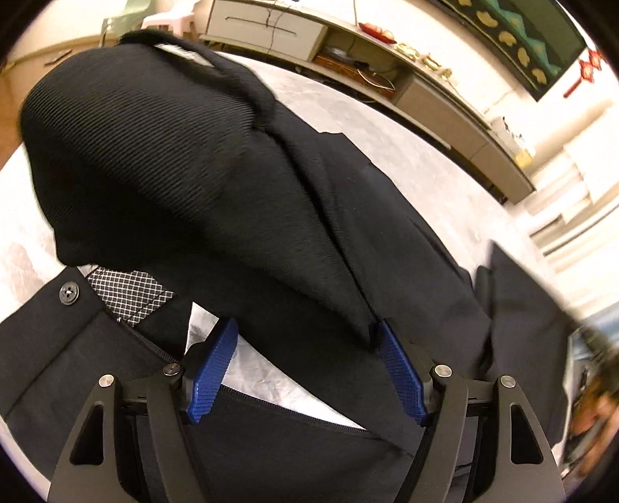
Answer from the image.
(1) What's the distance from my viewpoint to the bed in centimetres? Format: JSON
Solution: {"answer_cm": null}
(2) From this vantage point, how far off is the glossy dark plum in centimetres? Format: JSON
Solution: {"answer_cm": null}
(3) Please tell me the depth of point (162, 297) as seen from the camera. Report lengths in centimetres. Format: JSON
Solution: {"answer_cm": 11.1}
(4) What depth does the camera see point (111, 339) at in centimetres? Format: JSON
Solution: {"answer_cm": 8.8}
